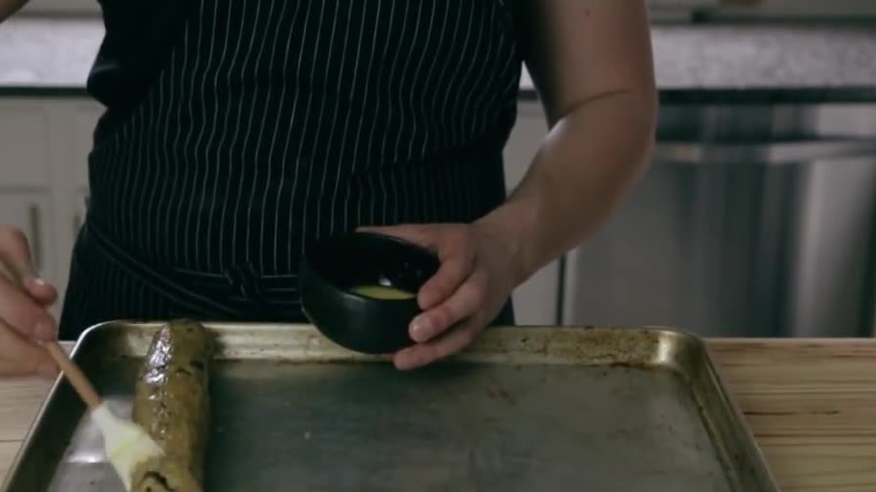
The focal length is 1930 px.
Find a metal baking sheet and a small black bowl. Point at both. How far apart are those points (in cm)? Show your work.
Metal baking sheet: at (419, 465), depth ~ 118.6 cm
Small black bowl: at (362, 308), depth ~ 125.1 cm
Offset in the image plane ~ 10.1 cm
Depth offset = 125.1 - 118.6 = 6.5 cm
Distance = sqrt(offset in the image plane**2 + depth offset**2) = sqrt(10.1**2 + 6.5**2) = 12.0 cm
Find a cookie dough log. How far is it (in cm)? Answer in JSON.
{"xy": [173, 423], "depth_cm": 116.6}
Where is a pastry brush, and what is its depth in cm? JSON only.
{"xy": [110, 424], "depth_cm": 116.2}
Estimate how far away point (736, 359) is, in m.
1.360
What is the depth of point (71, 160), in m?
2.344
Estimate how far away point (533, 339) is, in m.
1.327
